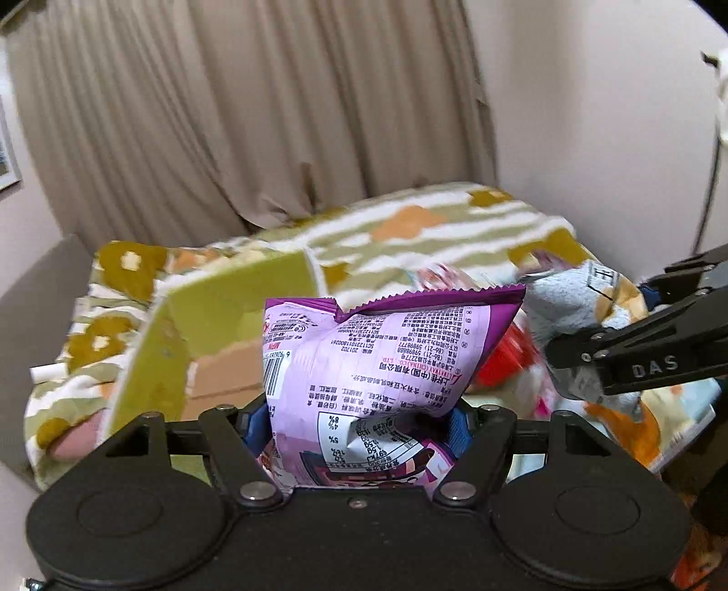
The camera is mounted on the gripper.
Which is nearer in depth, pixel (391,353) or pixel (433,215)?
Options: pixel (391,353) | pixel (433,215)
pixel (391,353)
For the log: distance between pixel (583,165) and pixel (433,215)?
Options: 278 mm | 135 mm | 572 mm | 1177 mm
572 mm
Tell me the distance from the viewpoint to pixel (483,459).
Options: 35 mm | 142 mm | 71 mm
71 mm
Estimate the true distance between pixel (490,203) and pixel (483,459).
Options: 572 mm | 2644 mm | 1230 mm | 5683 mm
1230 mm
Please estimate how far pixel (329,37) lies from pixel (391,353).
Options: 701 mm | 322 mm | 1527 mm
1527 mm
What distance is pixel (490,203) from the camera at?
Options: 1125 mm | 587 mm | 306 mm | 2158 mm
1125 mm
What's the z-distance of pixel (504,182) from the camera?
Options: 1403 mm | 884 mm
1403 mm
